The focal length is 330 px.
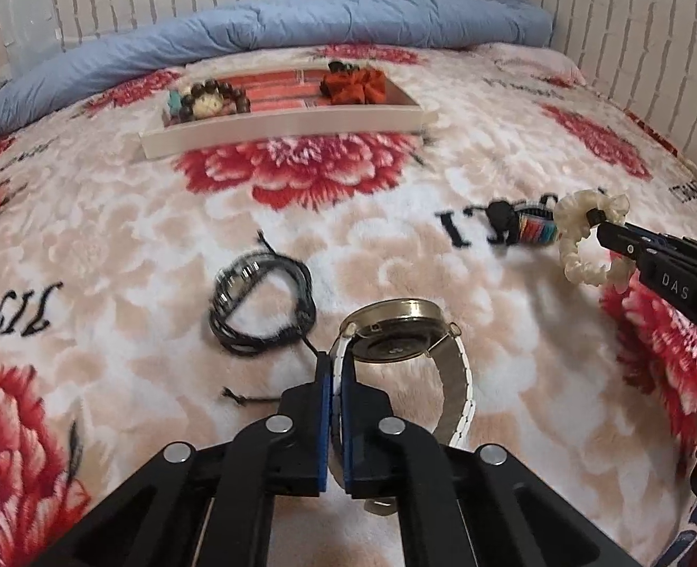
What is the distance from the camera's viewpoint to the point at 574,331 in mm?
179

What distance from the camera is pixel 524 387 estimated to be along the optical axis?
0.152 m

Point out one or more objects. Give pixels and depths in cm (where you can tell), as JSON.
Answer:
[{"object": "black cord bracelet", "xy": [261, 296]}, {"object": "bead bracelet", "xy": [205, 98]}, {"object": "red scrunchie", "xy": [353, 86], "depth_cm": 36.3}, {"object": "floral plush blanket", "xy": [71, 220], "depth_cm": 23.5}, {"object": "multicoloured hair clip", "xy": [527, 222], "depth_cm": 22.7}, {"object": "white tray", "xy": [282, 127], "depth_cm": 31.9}]

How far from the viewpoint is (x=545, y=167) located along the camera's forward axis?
32.9 centimetres

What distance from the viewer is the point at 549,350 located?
0.170m

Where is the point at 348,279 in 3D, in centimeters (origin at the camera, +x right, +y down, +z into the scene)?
(0.0, -0.2, 20.7)

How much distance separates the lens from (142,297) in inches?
7.43

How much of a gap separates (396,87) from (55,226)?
45.8 cm

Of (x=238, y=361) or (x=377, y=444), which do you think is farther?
(x=238, y=361)

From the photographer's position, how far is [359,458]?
0.068 metres

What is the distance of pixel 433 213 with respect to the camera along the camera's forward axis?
0.259 metres

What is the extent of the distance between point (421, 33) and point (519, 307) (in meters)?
0.915

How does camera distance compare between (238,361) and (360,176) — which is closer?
(238,361)

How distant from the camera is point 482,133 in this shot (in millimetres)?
370

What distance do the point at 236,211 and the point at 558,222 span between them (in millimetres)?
247

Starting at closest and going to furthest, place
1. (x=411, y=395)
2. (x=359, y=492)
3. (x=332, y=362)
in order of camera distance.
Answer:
1. (x=359, y=492)
2. (x=332, y=362)
3. (x=411, y=395)

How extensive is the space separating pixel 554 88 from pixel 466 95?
19.69 inches

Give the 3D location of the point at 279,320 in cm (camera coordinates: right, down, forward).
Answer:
(-4.0, 2.1, 18.4)
